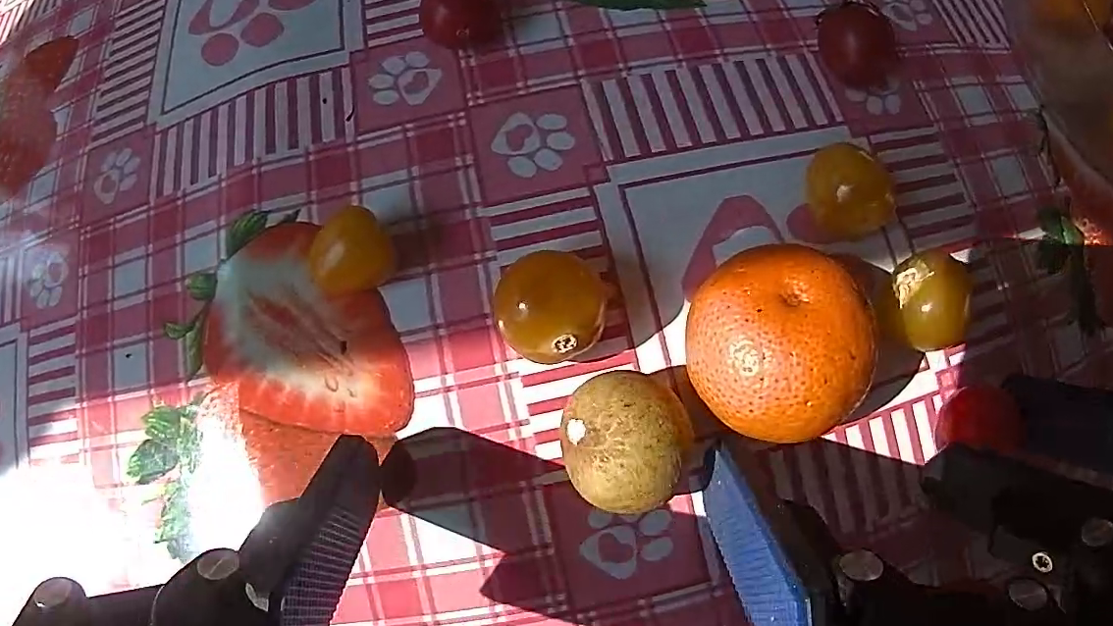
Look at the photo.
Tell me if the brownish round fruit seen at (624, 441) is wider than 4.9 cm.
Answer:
No.
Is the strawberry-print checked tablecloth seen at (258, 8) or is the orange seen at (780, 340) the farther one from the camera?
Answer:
The strawberry-print checked tablecloth.
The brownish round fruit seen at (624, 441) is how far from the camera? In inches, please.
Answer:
Around 4.2 in.
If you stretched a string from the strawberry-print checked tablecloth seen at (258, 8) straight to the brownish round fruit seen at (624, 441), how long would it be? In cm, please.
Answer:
Around 16.9 cm.
